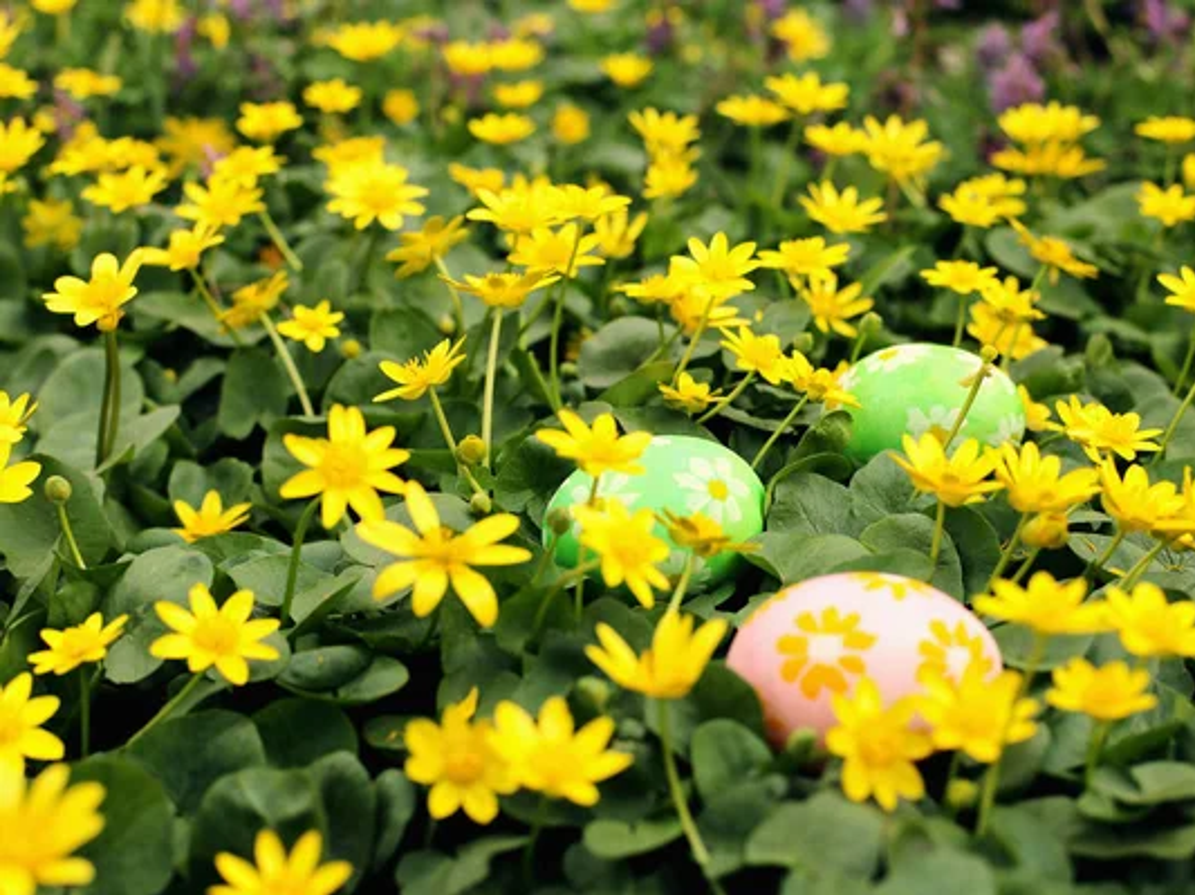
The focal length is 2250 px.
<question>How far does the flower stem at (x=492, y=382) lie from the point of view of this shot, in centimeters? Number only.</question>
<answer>59.4</answer>
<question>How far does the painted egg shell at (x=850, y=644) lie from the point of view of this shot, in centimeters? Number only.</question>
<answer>48.1</answer>
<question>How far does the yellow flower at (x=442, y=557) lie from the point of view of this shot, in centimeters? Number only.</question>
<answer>47.9</answer>
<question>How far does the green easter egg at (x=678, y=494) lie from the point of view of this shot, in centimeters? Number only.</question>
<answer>53.5</answer>
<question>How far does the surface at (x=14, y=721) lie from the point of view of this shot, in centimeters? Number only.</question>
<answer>48.4</answer>
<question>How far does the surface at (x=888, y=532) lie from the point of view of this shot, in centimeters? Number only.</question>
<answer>55.2</answer>
